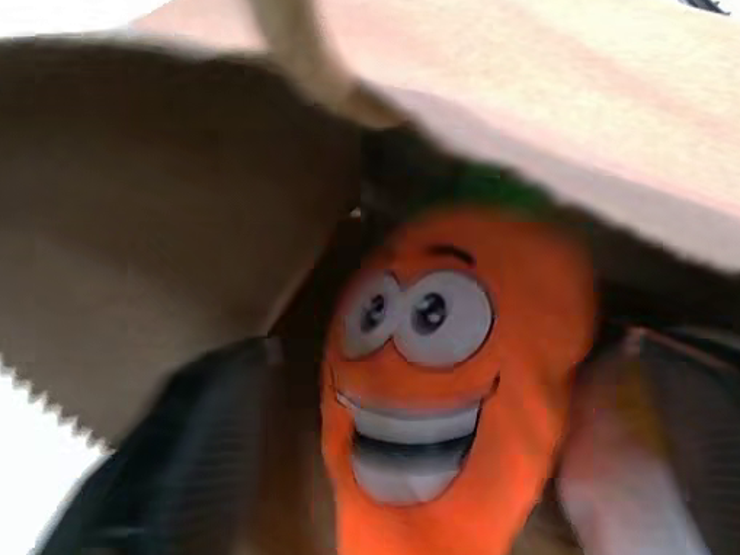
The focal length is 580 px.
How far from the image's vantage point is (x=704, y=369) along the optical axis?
7.6 centimetres

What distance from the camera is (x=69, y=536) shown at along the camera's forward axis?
0.06m

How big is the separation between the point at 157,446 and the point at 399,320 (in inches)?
1.66

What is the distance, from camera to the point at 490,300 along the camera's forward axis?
9.4cm

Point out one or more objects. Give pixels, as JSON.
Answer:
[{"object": "orange smiling carrot plush toy", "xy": [444, 408]}]

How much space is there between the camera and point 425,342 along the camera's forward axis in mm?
95

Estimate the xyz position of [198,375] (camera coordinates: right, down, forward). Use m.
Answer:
(-0.024, 0.014, 0.083)

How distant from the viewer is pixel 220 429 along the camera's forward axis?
76mm

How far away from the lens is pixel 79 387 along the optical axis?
87mm

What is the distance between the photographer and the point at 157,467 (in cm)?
6.8

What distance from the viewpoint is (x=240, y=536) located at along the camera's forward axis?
82 mm

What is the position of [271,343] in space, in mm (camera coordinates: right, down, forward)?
(-16, 11, 92)
